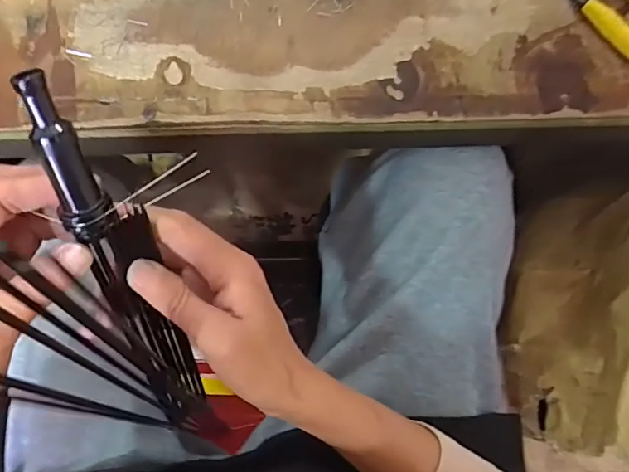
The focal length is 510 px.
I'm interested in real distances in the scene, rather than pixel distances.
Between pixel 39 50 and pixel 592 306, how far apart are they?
53.8 cm

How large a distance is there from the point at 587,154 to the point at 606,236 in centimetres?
12.5

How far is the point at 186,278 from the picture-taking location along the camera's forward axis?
281mm

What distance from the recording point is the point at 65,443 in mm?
371

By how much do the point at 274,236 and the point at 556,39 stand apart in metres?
0.72

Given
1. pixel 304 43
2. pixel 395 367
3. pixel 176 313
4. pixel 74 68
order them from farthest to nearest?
pixel 395 367, pixel 304 43, pixel 74 68, pixel 176 313

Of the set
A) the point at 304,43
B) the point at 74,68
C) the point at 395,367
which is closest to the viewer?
the point at 74,68

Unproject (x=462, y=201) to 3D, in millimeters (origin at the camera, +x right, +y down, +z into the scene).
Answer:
(109, -25, 432)

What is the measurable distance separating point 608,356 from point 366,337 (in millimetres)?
219

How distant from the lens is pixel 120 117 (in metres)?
0.36

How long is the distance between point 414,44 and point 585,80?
0.417ft

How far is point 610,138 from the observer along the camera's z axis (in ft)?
2.09

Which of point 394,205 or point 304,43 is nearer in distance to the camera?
point 304,43

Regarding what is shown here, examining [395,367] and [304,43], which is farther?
[395,367]

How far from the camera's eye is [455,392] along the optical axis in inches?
17.67

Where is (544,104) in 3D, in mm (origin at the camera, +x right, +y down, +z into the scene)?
(160, -94, 423)

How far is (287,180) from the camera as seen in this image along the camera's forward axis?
1.08 m

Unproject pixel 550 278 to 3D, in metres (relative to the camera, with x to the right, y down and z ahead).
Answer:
(0.234, 0.047, 0.589)

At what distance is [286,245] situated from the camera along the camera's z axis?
3.586 ft

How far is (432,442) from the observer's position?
0.33m

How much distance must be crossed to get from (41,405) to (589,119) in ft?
1.57

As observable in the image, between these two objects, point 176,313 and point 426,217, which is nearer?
point 176,313

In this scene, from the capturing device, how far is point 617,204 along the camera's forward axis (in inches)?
22.78
